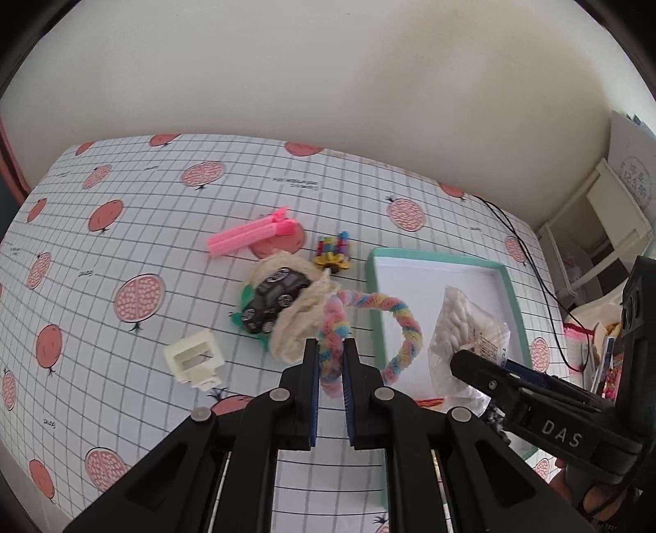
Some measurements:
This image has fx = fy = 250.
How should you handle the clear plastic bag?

Pinch a loose fold gently and lift slowly.

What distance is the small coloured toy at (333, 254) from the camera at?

280 mm

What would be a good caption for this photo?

A black robot gripper reaches over assorted small items on a fruit-patterned grid cloth.

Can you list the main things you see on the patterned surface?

There is a pink clip-like item, a cream plastic piece, a bundle with a small black toy car, a colourful braided loop, a small multicoloured item, a white tray or board with a green rim, and a clear plastic bag.

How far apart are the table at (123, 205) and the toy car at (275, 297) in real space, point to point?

327 mm

